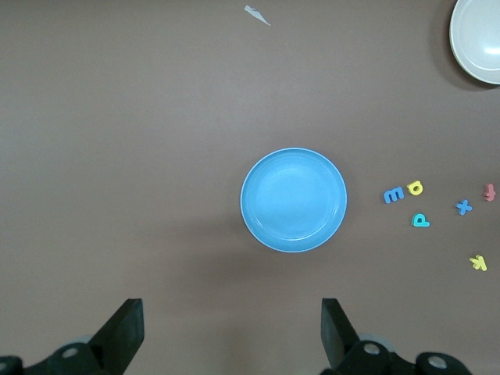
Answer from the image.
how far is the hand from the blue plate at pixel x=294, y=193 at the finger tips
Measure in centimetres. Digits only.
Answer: 42.6
